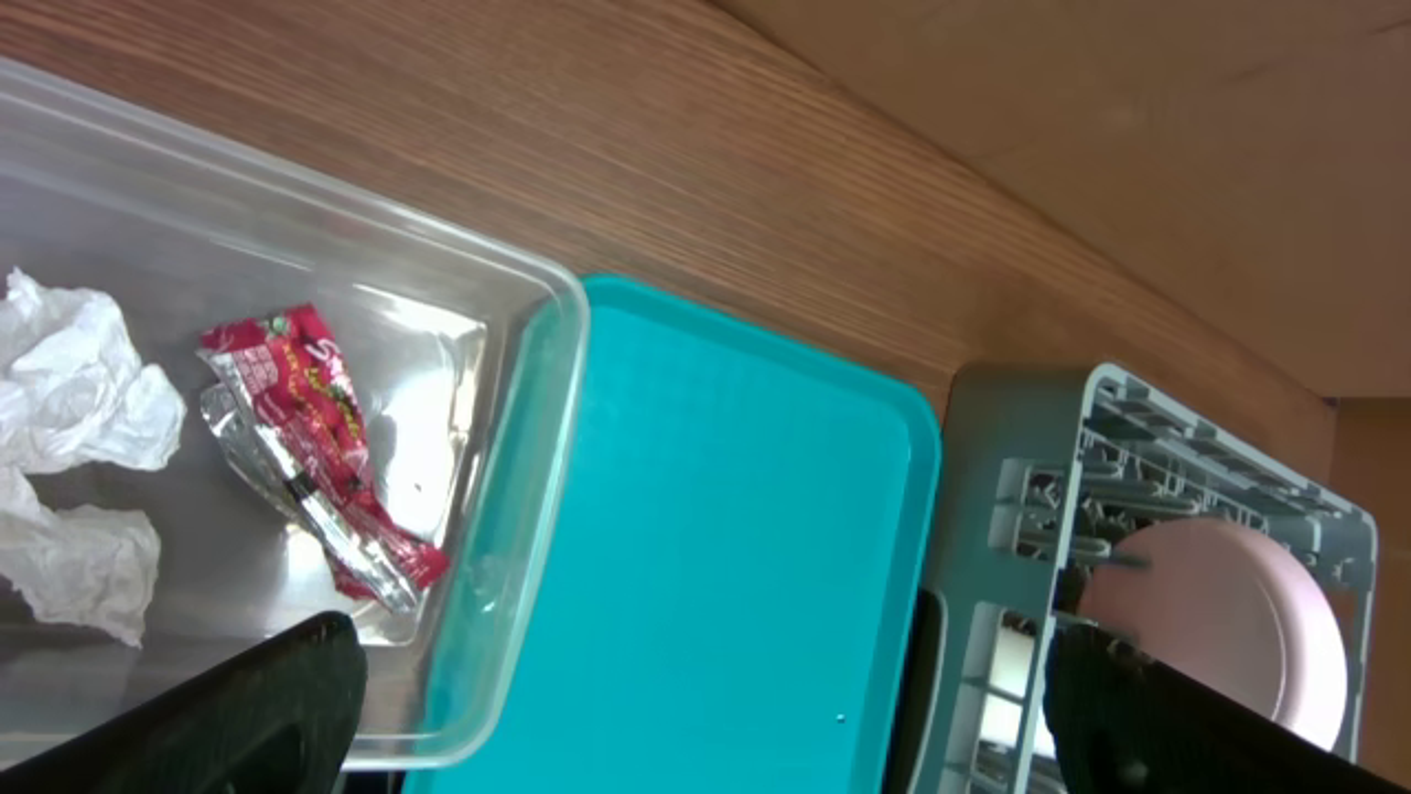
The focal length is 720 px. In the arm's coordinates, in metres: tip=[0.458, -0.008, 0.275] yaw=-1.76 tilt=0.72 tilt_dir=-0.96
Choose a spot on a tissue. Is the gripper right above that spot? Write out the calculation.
Tissue: pixel (91, 406)
Spot straight below the gripper: (392, 484)
Gap right in the image ≈ -0.106 m
Gap up in the image ≈ 0.035 m
Image right, in the arm's axes = (cos(yaw), sin(yaw)) = (cos(-1.76), sin(-1.76)) = (-0.188, -0.982)
Image up, in the arm's axes = (-sin(yaw), cos(yaw)) = (0.982, -0.188)
Move = gap right × image right + gap up × image up = -0.106 × (-0.188, -0.982) + 0.035 × (0.982, -0.188) = (0.054, 0.098) m
New position = tip + move = (0.458, -0.008) + (0.054, 0.098) = (0.512, 0.090) m
Length of the move = √(0.054² + 0.098²) = 0.112 m
Lined up (within 0.02 m)? 0.112 ≥ 0.02, so no
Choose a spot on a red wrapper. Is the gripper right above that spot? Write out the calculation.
Red wrapper: pixel (276, 351)
Spot straight below the gripper: (392, 484)
Gap right in the image ≈ -0.048 m
Gap up in the image ≈ 0.057 m
Image right, in the arm's axes = (cos(yaw), sin(yaw)) = (cos(-1.76), sin(-1.76)) = (-0.188, -0.982)
Image up, in the arm's axes = (-sin(yaw), cos(yaw)) = (0.982, -0.188)
Move = gap right × image right + gap up × image up = -0.048 × (-0.188, -0.982) + 0.057 × (0.982, -0.188) = (0.065, 0.036) m
New position = tip + move = (0.458, -0.008) + (0.065, 0.036) = (0.523, 0.028) m
Length of the move = √(0.065² + 0.036²) = 0.074 m
Lined up (within 0.02 m)? 0.074 ≥ 0.02, so no
